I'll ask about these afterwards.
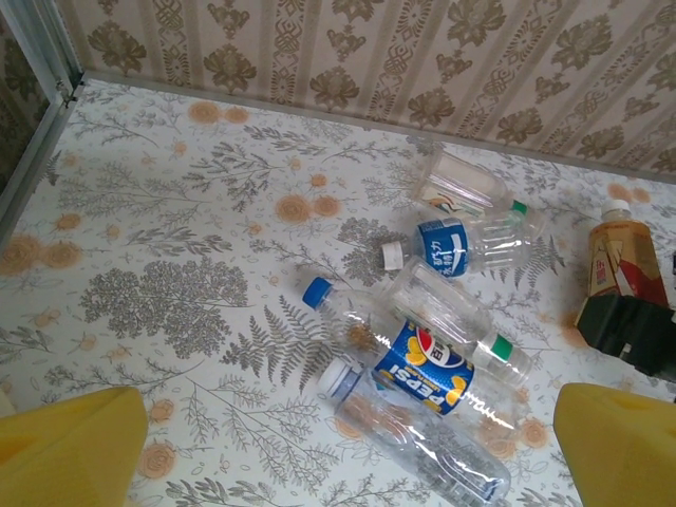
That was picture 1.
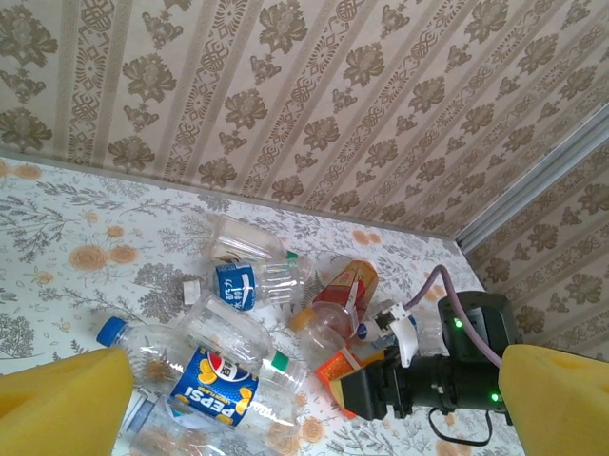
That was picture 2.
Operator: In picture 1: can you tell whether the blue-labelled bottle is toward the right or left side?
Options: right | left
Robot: right
